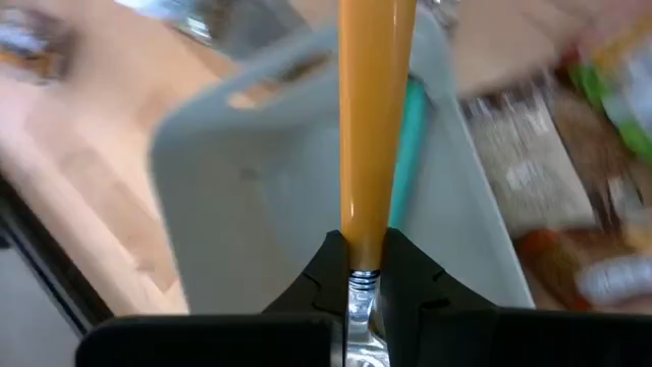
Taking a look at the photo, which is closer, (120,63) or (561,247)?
(561,247)

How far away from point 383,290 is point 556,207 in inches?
4.70

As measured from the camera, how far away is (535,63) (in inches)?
6.55

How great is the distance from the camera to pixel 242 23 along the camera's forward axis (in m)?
0.16

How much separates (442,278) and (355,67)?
0.166ft

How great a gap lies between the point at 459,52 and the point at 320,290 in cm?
16.3

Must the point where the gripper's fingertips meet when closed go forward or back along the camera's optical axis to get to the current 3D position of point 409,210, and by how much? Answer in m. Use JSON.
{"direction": "forward", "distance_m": 0.078}

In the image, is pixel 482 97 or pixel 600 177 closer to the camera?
pixel 600 177

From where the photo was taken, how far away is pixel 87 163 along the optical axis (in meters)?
0.28

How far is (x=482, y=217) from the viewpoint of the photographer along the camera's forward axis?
17.4 centimetres

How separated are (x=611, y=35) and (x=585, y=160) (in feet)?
0.20

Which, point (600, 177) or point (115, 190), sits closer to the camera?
point (600, 177)

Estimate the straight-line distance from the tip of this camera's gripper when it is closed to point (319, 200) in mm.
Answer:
96

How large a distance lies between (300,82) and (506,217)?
14.3cm

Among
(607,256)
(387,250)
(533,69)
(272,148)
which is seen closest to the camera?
(387,250)

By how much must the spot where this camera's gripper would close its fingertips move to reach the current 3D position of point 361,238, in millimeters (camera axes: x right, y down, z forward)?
(-1, -4, -14)

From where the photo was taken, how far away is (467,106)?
178 millimetres

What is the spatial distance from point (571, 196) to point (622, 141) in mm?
36

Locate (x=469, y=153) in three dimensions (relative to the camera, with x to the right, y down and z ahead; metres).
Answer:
(0.075, -0.018, 0.176)

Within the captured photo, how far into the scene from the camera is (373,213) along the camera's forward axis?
92 millimetres

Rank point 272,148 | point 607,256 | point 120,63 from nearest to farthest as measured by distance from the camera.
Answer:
point 607,256 → point 272,148 → point 120,63

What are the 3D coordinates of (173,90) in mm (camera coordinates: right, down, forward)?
(-116, -72, 245)

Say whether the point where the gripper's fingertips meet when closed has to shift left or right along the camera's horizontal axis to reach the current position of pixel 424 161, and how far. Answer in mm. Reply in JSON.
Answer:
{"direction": "right", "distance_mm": 43}

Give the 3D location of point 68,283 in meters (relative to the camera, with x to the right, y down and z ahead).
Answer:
(-0.219, 0.082, 0.275)

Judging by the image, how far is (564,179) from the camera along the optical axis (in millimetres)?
154

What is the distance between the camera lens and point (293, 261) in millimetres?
211

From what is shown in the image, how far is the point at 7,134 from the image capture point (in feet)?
1.03
